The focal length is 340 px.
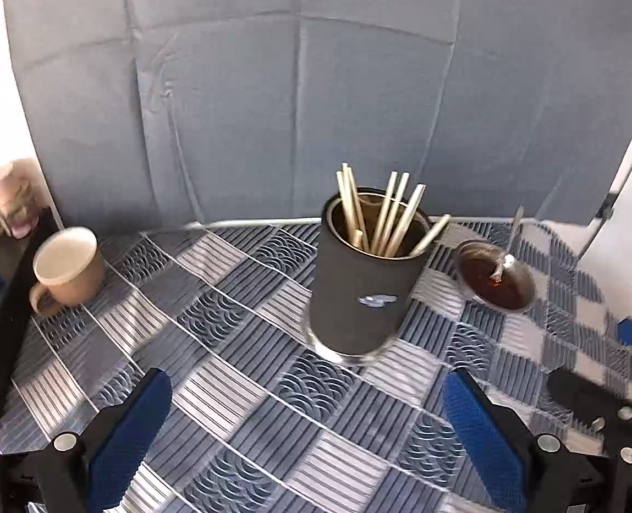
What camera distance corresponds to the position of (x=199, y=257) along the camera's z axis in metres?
0.47

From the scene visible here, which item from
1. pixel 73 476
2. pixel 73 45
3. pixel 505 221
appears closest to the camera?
pixel 73 476

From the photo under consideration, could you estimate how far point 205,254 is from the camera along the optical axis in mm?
472

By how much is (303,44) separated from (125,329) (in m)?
0.40

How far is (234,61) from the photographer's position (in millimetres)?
334

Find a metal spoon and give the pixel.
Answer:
[507,254]

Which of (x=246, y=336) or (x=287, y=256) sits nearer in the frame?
(x=246, y=336)

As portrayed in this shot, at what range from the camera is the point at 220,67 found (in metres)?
0.34

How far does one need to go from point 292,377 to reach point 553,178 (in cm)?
60.1

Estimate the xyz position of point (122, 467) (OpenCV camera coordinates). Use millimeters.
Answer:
(-52, 56, 67)

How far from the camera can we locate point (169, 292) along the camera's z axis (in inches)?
16.41

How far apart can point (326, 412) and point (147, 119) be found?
0.41m

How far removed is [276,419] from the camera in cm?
32.3

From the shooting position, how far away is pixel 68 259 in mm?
363

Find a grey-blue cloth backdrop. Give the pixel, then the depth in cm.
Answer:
(306, 83), 37.0 cm

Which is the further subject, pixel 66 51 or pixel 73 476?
pixel 66 51

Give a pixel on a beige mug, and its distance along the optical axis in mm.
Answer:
[67, 268], 360 mm

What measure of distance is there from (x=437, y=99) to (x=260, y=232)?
1.070 feet

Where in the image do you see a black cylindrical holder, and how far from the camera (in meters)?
(358, 282), 0.291 meters

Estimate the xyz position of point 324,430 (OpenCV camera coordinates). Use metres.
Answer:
(0.010, 0.181, 0.322)

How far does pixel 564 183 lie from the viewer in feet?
1.80
